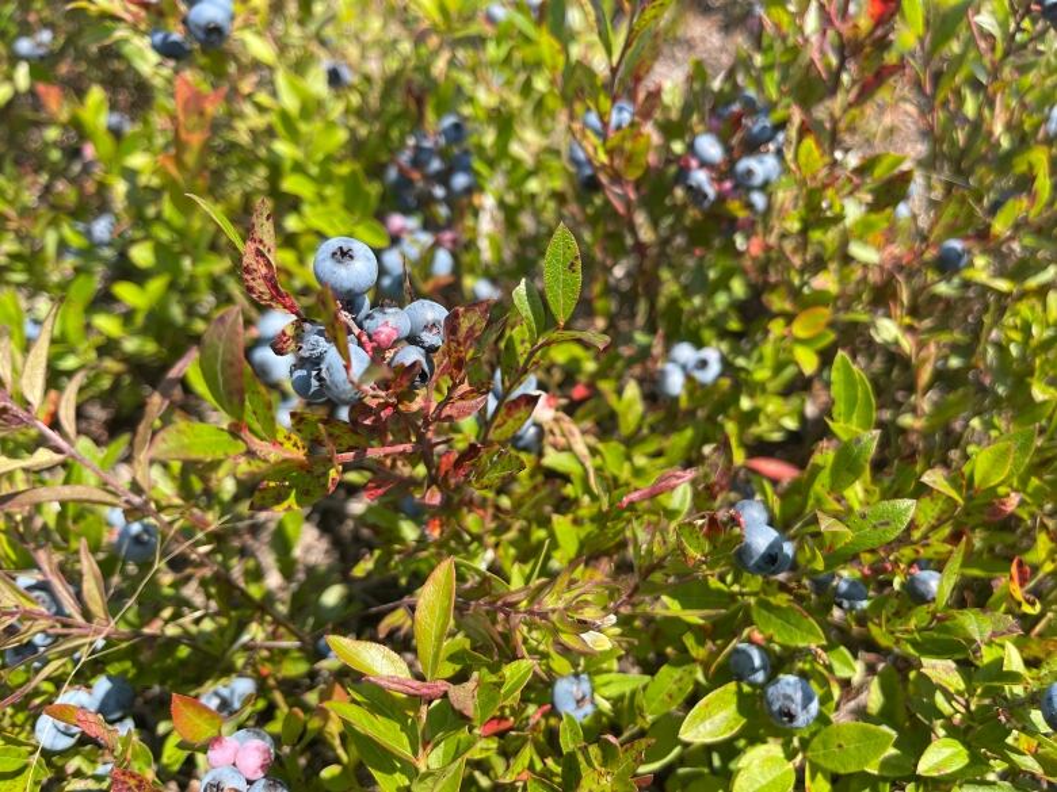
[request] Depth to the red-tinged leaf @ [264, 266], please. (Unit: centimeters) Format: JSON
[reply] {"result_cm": 14.5}
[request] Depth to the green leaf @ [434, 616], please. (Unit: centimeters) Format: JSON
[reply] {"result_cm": 16.3}
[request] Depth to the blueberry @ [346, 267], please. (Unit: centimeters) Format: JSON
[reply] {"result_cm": 16.0}
